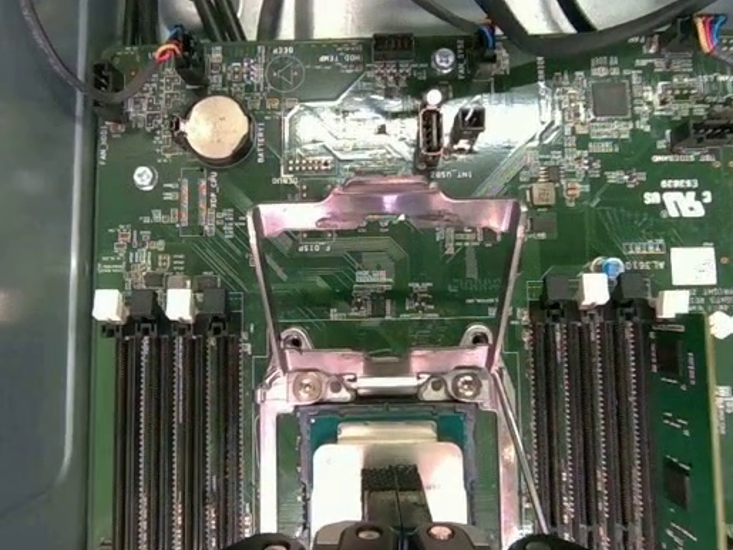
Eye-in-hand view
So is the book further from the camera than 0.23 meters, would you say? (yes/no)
I'd need a view that shows the book, and this one doesn't.

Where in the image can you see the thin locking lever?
[518, 445]

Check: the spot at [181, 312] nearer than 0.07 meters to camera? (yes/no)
No.

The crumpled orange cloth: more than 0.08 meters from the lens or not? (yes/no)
I don't see the crumpled orange cloth anywhere in the frame.

